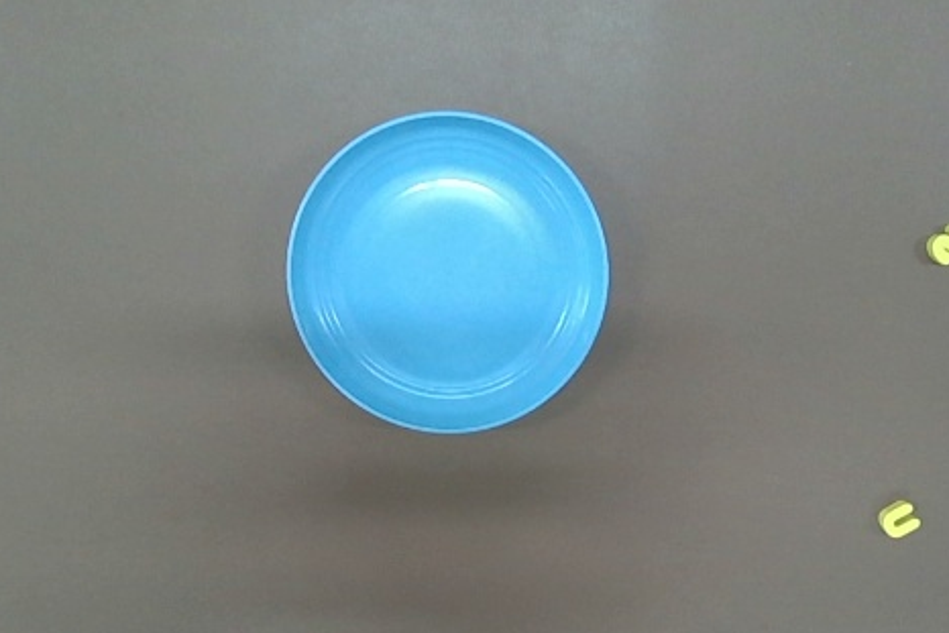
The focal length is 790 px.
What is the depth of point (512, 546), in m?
0.57
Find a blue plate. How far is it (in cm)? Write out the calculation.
Pixel: (451, 271)
Edges: (448, 112), (448, 432)
Size in pixels = 432 − 112 = 320 px
Real size ≈ 19.6 cm
Depth = focal length × real size ÷ size in pixels = 790 × 19.6 ÷ 320 = 48.4 cm
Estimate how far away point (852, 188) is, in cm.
49.5
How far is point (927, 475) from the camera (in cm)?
56.0
